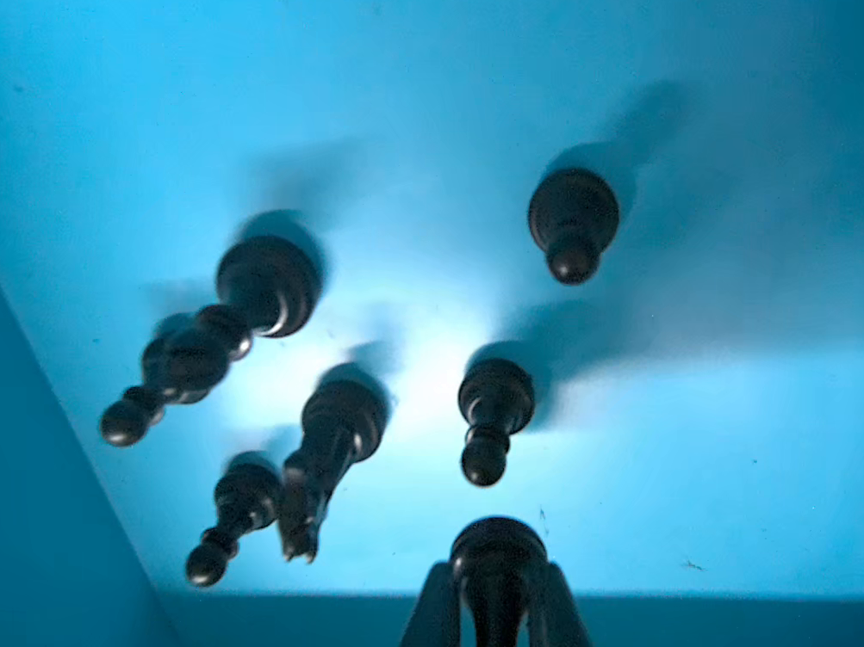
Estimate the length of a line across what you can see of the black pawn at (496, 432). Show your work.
True size ≈ 2.3 cm
Edges: (496, 358), (496, 481)
Size in pixels = 481 − 358 = 123 px
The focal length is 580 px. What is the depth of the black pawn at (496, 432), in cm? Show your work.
Depth = focal length × true size / size in pixels = 580 × 2.3 / 123 = 10.8 cm
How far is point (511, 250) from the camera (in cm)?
10.9
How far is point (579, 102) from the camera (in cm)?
9.8
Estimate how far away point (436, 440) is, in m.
0.129
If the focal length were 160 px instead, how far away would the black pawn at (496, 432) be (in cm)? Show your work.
Depth = focal length × true size / size in pixels = 160 × 2.3 / 123 = 3.0 cm
